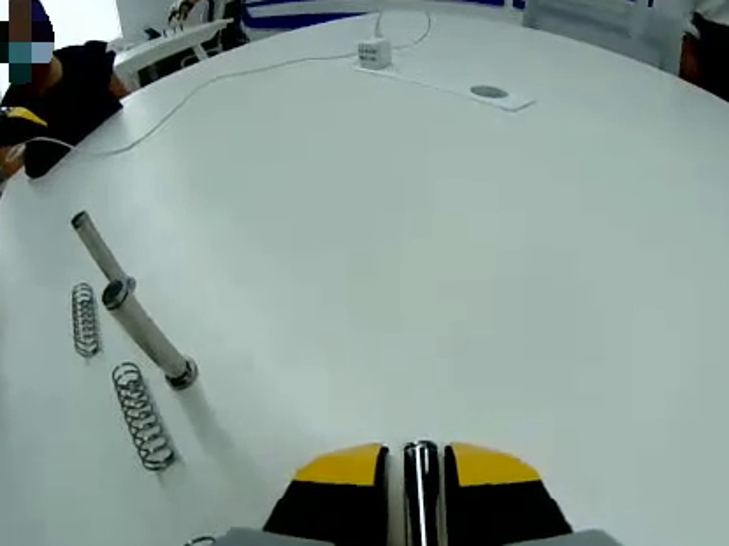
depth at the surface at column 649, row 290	15.2 cm
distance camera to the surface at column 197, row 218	23.6 cm
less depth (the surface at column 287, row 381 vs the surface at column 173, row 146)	the surface at column 287, row 381
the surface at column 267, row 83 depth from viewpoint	44.4 cm
